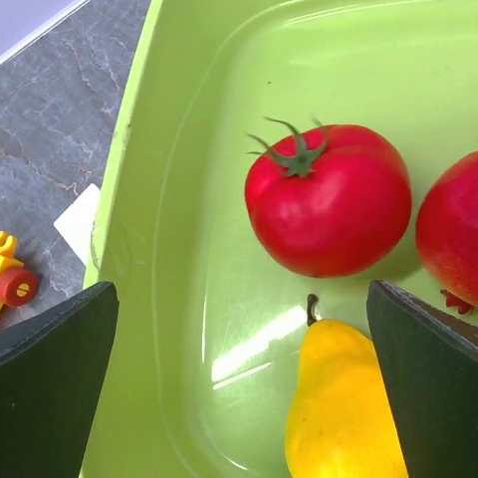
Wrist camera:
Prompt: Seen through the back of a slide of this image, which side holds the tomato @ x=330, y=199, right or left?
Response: left

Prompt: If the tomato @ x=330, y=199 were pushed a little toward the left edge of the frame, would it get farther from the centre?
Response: no

